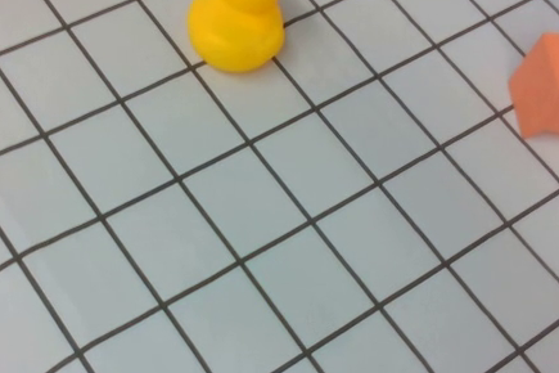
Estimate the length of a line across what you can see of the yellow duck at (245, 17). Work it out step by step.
True size ~ 4.4 cm
Edge pixels: (188, 17), (282, 17)
Size in pixels = 282 - 188 = 94 px
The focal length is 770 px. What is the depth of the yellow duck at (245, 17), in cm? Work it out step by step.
Depth = focal length * true size / size in pixels = 770 * 4.4 / 94 = 36.0 cm
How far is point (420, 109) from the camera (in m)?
0.38
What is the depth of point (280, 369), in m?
0.31
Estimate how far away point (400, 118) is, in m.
0.38
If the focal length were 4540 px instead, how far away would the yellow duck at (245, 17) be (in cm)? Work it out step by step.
Depth = focal length * true size / size in pixels = 4540 * 4.4 / 94 = 212.5 cm
